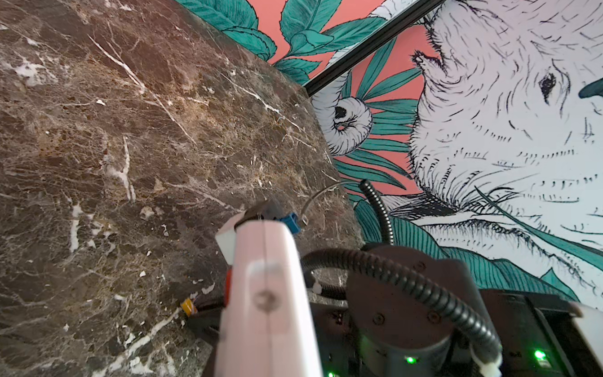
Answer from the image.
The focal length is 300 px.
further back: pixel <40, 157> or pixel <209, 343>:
Pixel <209, 343>
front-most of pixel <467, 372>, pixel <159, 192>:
Pixel <467, 372>
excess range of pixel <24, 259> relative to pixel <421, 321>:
2.7 centimetres
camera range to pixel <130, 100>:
33.1 centimetres
